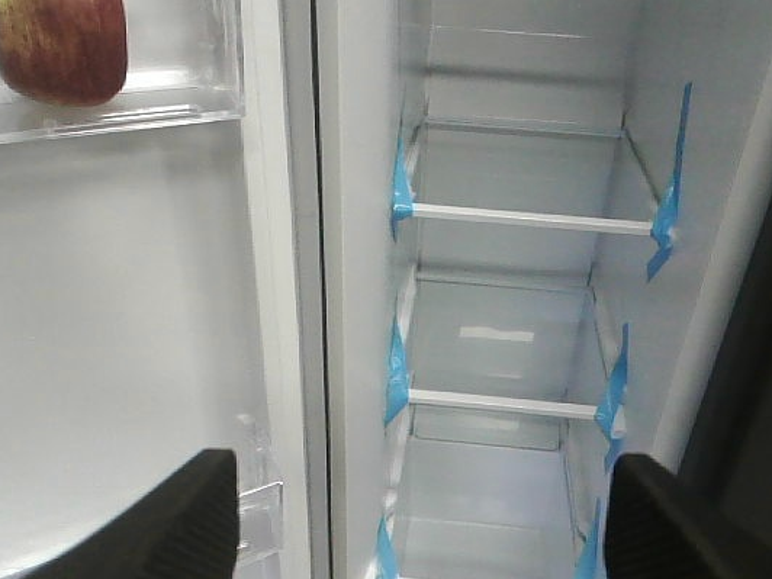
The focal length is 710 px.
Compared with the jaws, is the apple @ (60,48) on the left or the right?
Left
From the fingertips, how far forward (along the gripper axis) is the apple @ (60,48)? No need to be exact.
0.27 m
